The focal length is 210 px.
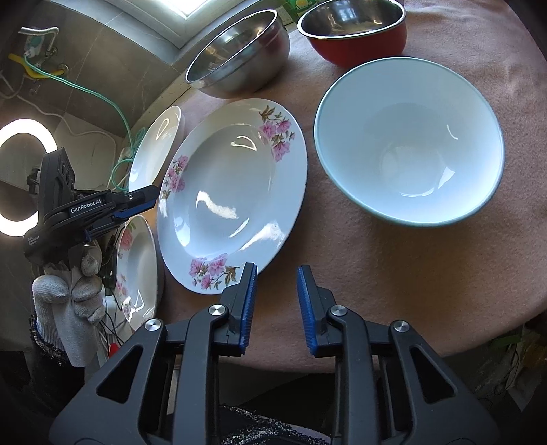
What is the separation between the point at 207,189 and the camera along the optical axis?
0.751 ft

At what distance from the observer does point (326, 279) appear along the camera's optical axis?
144 mm

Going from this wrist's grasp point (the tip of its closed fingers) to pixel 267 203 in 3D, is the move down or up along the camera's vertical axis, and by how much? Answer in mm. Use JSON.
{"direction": "up", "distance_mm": 47}

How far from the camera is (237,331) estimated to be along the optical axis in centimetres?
7.0

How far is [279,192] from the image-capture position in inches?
6.22

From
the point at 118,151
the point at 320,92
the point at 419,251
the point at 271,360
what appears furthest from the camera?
the point at 118,151

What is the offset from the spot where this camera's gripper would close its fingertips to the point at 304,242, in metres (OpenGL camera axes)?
(0.021, 0.017, -0.030)

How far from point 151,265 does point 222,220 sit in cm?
16.8

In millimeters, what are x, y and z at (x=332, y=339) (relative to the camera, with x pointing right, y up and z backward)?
(21, -45, -65)

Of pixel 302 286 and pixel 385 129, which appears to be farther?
pixel 385 129

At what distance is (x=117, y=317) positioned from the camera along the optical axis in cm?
41.3

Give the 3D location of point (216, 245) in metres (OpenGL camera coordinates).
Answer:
(-0.056, -0.028, -0.197)

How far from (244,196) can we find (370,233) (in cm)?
11.4

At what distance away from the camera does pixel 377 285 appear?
0.124 metres

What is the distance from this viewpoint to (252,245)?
16.1 centimetres

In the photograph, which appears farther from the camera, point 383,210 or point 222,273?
point 222,273

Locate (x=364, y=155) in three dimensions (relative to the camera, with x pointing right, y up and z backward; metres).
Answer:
(0.055, 0.037, -0.116)

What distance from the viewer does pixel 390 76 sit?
0.325 feet

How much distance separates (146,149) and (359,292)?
17.16 inches

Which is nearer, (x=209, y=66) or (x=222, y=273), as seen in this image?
(x=222, y=273)

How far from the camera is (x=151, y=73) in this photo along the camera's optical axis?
15.12 inches

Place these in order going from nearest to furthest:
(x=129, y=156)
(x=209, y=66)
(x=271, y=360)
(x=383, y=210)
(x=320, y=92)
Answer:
(x=383, y=210) → (x=271, y=360) → (x=320, y=92) → (x=209, y=66) → (x=129, y=156)

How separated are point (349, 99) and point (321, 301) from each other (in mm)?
118

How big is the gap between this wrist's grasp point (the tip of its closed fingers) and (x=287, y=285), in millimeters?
35

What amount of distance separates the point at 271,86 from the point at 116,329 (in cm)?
68.2

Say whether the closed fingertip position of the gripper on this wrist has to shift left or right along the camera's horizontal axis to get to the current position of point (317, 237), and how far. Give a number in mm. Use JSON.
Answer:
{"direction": "right", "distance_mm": 31}

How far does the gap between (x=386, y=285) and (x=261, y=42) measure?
23.5 cm
